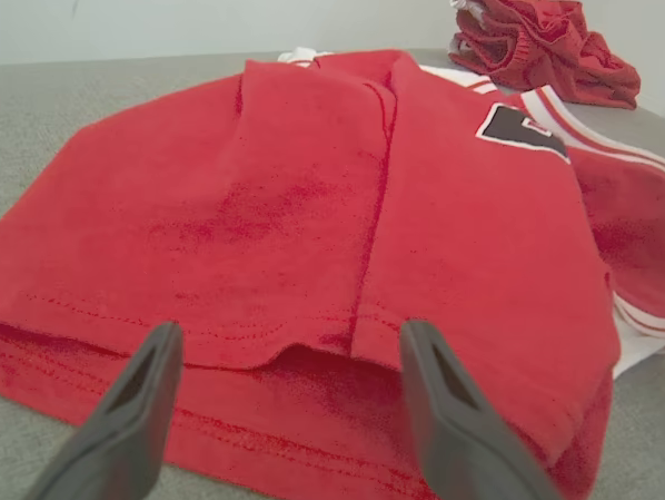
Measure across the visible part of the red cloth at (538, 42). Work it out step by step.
Actual size ≈ 16.3 cm
Edges: (456, 18), (636, 72)
Apparent size = sqrt((636 - 456)^2 + (72 - 18)^2) = 188 px
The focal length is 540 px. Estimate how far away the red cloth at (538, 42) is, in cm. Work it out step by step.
Depth = focal length * actual size / apparent size = 540 * 16.3 / 188 = 46.8 cm
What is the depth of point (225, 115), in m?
0.235
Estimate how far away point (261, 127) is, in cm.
22.2
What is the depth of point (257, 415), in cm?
17.3
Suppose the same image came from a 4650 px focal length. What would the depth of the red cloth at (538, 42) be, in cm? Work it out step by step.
Depth = focal length * actual size / apparent size = 4650 * 16.3 / 188 = 403.2 cm
